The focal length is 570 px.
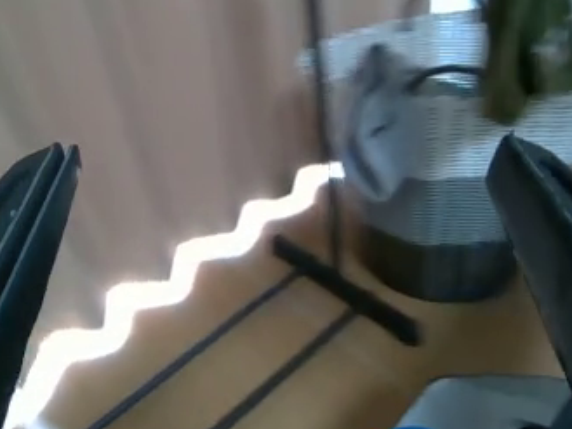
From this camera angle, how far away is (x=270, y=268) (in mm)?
1256

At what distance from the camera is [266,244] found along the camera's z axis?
1.310 m

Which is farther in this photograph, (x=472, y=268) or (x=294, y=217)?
(x=294, y=217)

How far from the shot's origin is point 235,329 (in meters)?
1.140

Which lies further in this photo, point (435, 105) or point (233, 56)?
point (233, 56)

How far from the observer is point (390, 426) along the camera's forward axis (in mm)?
968

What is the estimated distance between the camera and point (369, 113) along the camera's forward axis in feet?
2.734

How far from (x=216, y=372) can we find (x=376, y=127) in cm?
55.0

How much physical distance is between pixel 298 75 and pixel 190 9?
34.3 centimetres

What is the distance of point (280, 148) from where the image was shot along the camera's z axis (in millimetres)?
1320

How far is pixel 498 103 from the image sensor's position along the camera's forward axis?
2.740 feet

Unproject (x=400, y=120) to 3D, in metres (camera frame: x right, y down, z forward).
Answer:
(0.166, -0.140, 0.846)

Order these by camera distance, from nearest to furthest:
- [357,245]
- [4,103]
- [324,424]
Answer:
1. [4,103]
2. [324,424]
3. [357,245]

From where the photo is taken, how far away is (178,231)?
1.209 meters

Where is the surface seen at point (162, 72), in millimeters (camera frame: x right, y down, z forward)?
(-230, -263, 1009)

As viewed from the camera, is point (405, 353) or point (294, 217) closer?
point (405, 353)

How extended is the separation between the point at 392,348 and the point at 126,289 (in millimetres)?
549

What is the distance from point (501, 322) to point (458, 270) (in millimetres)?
133

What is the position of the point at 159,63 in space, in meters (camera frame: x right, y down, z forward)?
(-0.233, -0.275, 0.995)

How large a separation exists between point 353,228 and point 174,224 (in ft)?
1.244

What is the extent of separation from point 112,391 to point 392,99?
28.73 inches

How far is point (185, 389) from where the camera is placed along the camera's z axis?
1.048 metres

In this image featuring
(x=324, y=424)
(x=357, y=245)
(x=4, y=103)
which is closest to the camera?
(x=4, y=103)
